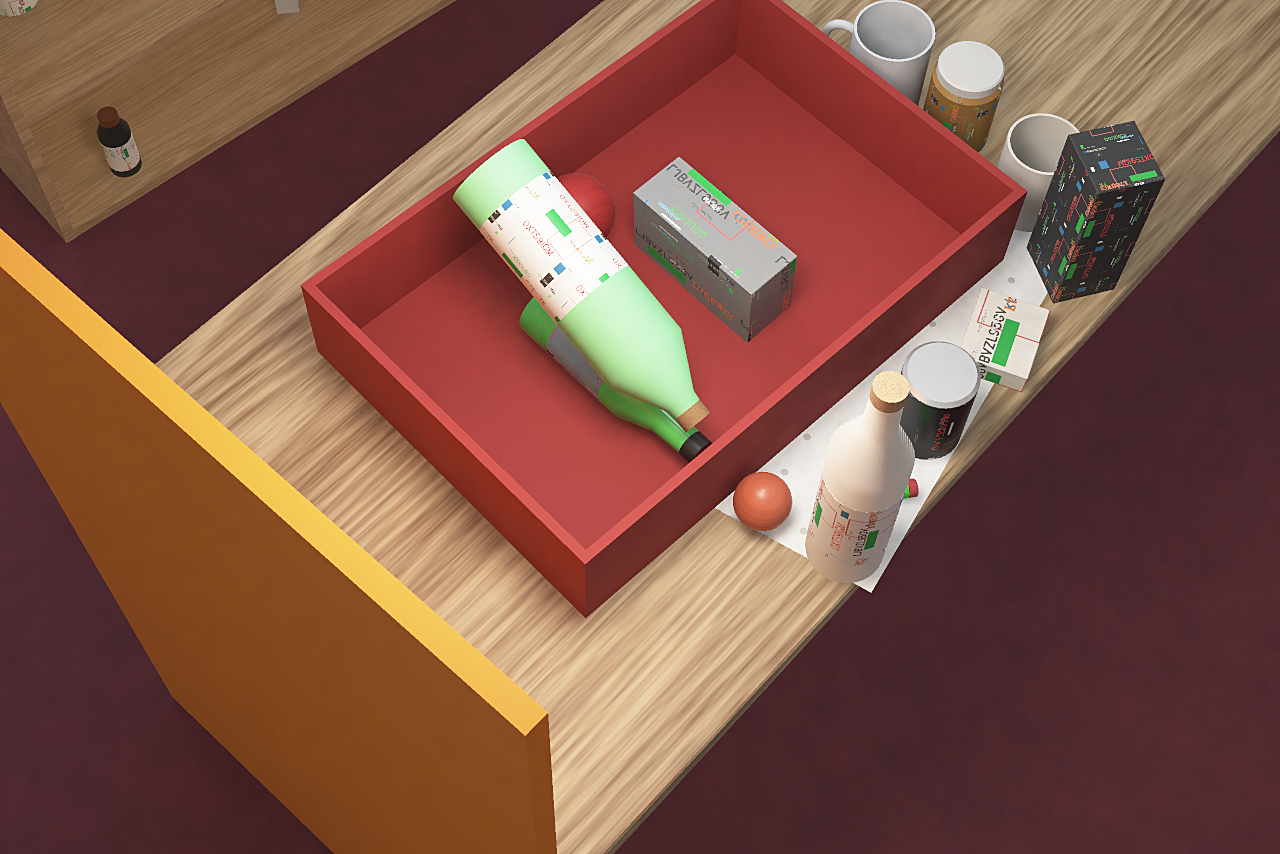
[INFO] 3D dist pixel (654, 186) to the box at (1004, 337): 0.38 m
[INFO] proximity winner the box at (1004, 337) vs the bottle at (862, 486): The bottle
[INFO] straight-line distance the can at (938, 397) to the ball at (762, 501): 0.19 m
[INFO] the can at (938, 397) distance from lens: 1.64 m
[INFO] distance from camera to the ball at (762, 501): 1.65 m
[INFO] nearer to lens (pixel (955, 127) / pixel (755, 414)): Pixel (755, 414)
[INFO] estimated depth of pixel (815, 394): 1.69 m
